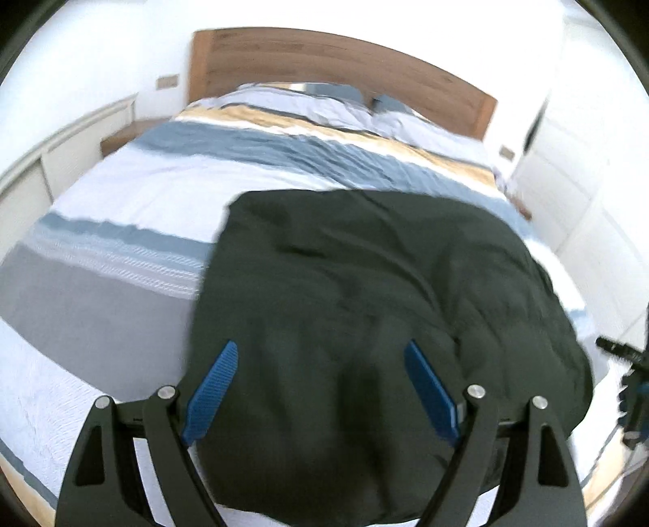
[request] Is the surface at 308,94 farther from the camera than the surface at 126,271, or is it the other way around?
A. the surface at 126,271
B. the surface at 308,94
[reply] B
[request] How much distance separates the camera from the surface at 175,88?
A. 102.2 cm
B. 67.5 cm
[reply] A
[request] how far between the surface at 308,94 and the surface at 367,229
A. 76.9 cm
B. 112.1 cm
[reply] B
[request] How far into the scene is the surface at 367,229, counting from the camera?
A. 11.3 cm
B. 2.5 cm
C. 5.4 cm
D. 23.9 cm
[reply] D
[request] If I'm looking through this camera, how far away is the surface at 170,350?
A. 40.3 cm
B. 13.9 cm
C. 23.6 cm
D. 68.6 cm
[reply] C
[request] For this image, determine the depth of the surface at 448,215.
A. 24.8 cm
B. 13.2 cm
[reply] A
